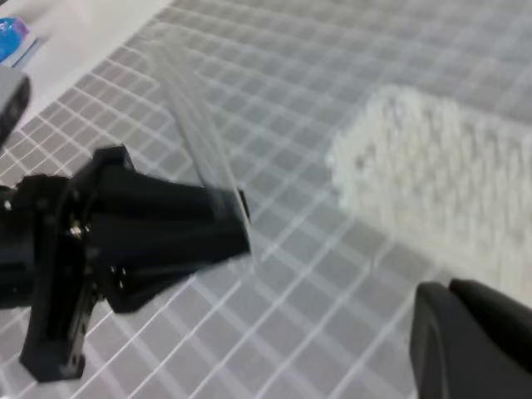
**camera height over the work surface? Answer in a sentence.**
It's 0.394 metres up.

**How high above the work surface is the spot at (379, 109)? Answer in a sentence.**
It's 0.056 metres up.

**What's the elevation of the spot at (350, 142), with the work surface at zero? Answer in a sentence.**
It's 0.040 metres up.

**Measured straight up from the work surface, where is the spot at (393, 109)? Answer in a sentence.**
Its height is 0.053 metres.

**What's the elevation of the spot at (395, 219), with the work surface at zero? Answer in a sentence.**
Its height is 0.021 metres.

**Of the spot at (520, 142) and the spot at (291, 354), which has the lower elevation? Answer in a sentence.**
It's the spot at (291, 354).

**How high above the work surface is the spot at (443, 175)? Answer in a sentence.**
It's 0.056 metres up.

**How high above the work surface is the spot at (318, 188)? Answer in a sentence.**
It's 0.000 metres up.

